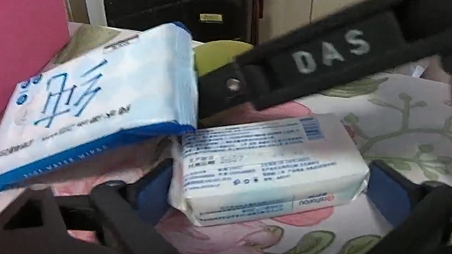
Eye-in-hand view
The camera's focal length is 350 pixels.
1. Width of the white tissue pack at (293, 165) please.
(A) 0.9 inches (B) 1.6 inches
B
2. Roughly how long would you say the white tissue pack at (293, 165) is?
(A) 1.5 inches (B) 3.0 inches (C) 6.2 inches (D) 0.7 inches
B
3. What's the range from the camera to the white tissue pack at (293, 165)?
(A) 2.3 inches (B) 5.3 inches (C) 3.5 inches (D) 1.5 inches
B
